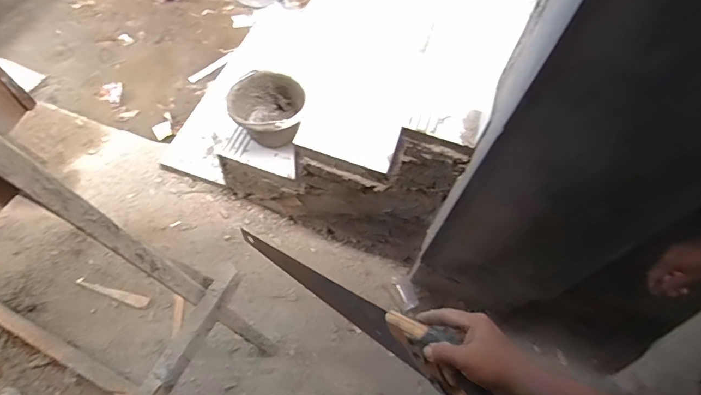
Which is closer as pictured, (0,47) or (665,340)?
(665,340)

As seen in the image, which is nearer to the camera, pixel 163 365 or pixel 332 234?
pixel 163 365

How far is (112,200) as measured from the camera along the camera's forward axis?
1581 mm

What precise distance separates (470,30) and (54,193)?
1384 millimetres

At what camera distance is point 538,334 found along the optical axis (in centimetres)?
141.0

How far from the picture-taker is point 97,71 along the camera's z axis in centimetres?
215.7

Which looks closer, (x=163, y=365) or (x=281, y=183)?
(x=163, y=365)

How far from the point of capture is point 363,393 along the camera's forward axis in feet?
4.344

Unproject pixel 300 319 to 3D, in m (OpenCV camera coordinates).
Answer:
(-0.168, 0.403, 1.445)

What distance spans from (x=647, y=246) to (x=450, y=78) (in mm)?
878

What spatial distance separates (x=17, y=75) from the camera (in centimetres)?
206.9

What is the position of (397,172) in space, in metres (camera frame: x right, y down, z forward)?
(0.123, -0.067, 1.166)

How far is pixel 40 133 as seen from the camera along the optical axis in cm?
168.2

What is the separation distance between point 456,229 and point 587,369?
70.4cm

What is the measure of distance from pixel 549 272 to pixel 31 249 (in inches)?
63.63

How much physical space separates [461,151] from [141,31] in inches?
80.81

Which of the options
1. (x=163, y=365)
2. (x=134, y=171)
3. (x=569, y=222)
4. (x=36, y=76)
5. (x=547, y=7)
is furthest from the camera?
(x=36, y=76)

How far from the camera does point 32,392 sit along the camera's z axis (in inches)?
48.98

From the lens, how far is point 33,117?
1683mm

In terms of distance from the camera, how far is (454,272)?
128.1 cm

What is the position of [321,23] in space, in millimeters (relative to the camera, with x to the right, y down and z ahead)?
(-133, -783, 1941)

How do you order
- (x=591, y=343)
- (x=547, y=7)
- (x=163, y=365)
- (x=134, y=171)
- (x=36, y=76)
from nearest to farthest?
(x=547, y=7) < (x=163, y=365) < (x=591, y=343) < (x=134, y=171) < (x=36, y=76)

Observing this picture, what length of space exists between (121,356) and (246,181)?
2.194ft
